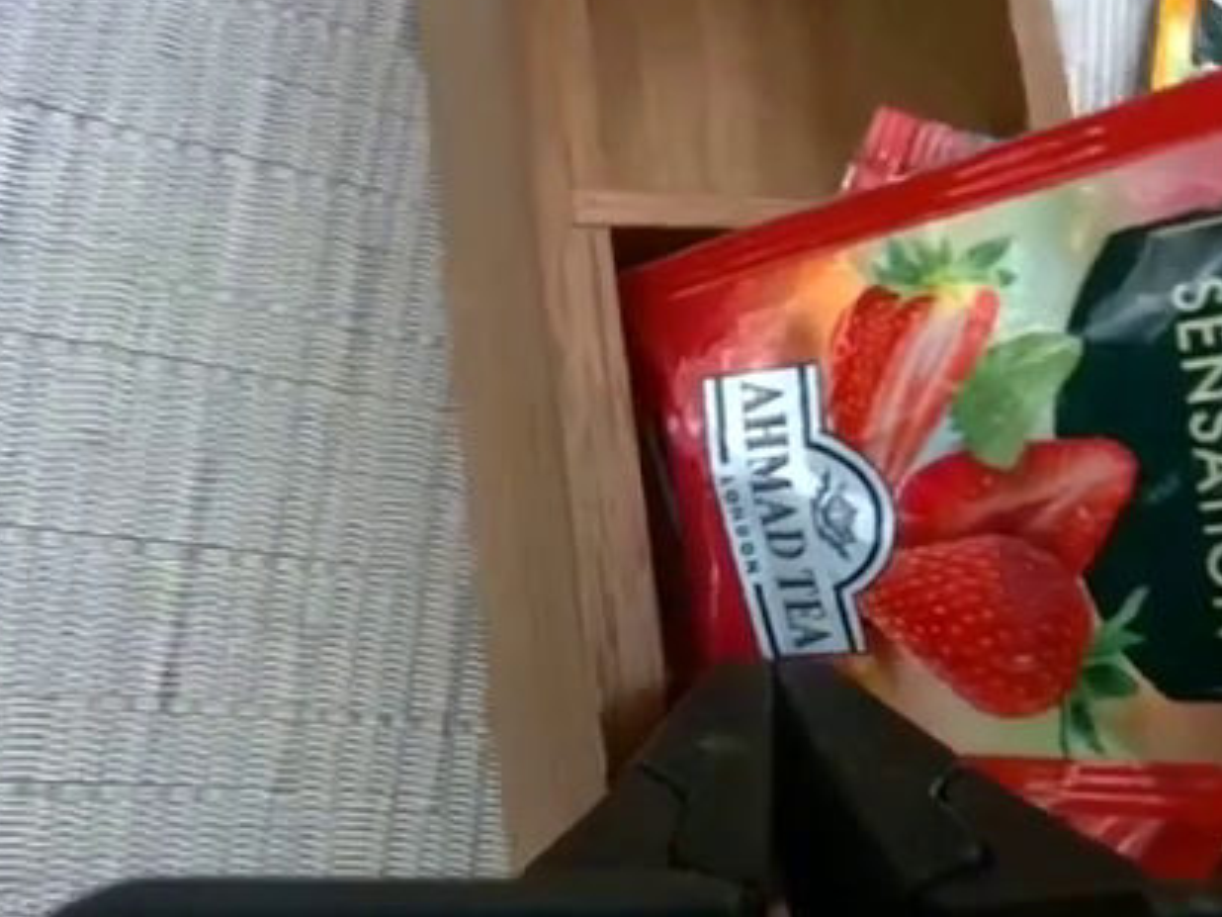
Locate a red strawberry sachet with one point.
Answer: x=1054, y=482
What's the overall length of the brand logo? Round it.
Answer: About 3 cm.
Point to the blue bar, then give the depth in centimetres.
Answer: Not in this picture.
